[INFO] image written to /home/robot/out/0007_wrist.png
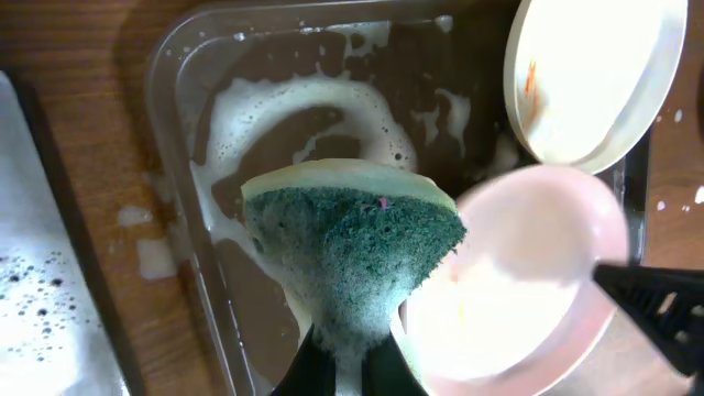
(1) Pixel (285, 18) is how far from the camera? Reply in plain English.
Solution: It's about 210 millimeters away.
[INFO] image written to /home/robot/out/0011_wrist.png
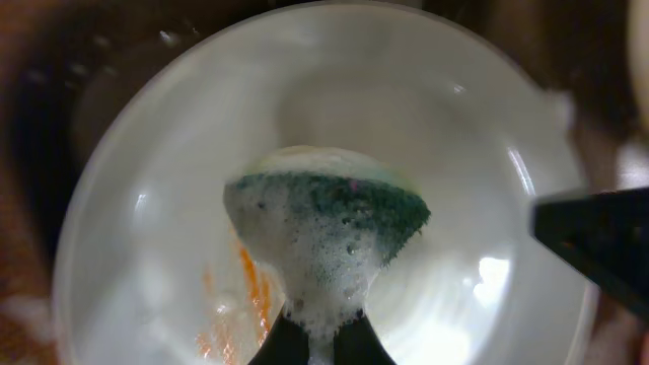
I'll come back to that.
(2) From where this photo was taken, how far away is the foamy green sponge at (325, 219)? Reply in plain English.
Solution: I'd estimate 74 millimeters.
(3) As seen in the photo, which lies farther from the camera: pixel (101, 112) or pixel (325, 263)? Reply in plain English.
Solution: pixel (101, 112)
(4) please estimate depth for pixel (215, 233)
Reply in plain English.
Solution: I'd estimate 122 millimeters.
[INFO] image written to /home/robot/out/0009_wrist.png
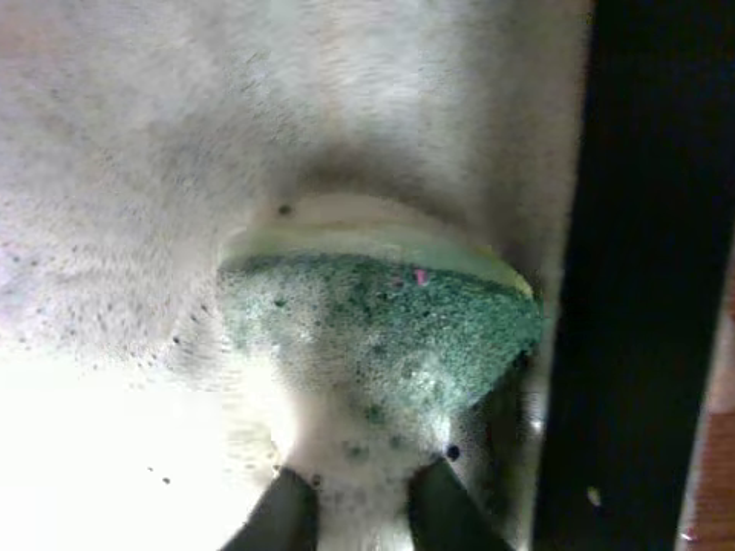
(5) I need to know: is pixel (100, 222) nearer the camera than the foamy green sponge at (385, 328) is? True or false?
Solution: False
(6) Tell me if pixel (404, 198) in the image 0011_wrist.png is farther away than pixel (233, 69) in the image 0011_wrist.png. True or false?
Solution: False
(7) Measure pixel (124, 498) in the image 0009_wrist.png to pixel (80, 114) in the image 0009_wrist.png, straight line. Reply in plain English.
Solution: 86 millimeters or so.
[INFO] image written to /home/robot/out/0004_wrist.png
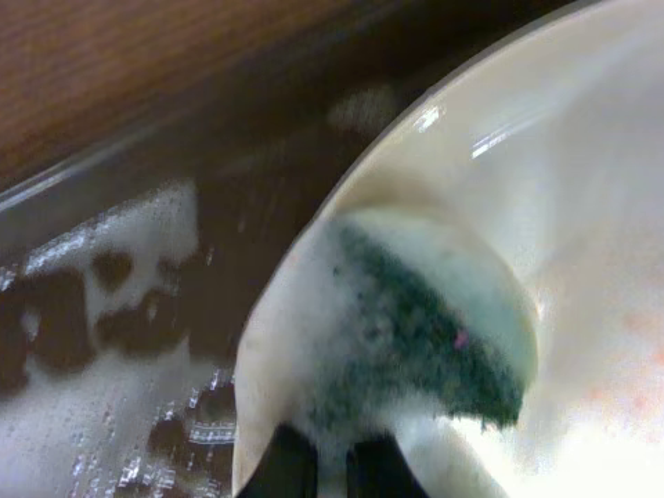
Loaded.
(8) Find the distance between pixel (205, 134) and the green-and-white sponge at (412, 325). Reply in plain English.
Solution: Looks like 61 millimeters.
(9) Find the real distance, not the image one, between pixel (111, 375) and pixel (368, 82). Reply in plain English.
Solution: 89 millimeters
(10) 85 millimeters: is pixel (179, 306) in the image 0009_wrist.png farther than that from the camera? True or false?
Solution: True
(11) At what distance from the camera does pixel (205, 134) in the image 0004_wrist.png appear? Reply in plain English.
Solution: 100 millimeters or so.
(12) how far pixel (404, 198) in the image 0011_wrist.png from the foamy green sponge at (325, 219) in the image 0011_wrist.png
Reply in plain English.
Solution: Looks like 21 millimeters.
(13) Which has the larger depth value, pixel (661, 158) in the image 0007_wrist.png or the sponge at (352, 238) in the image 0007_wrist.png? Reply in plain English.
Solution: Pixel (661, 158) in the image 0007_wrist.png is more distant.
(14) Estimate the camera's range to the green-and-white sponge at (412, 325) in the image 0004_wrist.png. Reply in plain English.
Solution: It's 80 millimeters away.
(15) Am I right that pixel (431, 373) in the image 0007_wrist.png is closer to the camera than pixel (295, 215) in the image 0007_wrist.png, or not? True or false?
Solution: False
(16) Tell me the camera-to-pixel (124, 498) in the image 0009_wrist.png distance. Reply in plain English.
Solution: The depth is 115 millimeters.
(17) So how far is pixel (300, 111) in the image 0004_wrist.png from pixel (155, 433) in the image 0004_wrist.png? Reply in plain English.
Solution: Best guess: 81 millimeters.
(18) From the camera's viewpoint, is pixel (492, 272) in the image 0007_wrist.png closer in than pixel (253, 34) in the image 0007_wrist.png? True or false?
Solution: False
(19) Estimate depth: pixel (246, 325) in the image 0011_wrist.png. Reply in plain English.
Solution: I'd estimate 126 millimeters.
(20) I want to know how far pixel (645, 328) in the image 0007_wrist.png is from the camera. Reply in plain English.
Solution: About 253 millimeters from the camera.
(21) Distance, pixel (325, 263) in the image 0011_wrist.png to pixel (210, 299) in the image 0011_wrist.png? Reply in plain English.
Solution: The distance is about 71 millimeters.
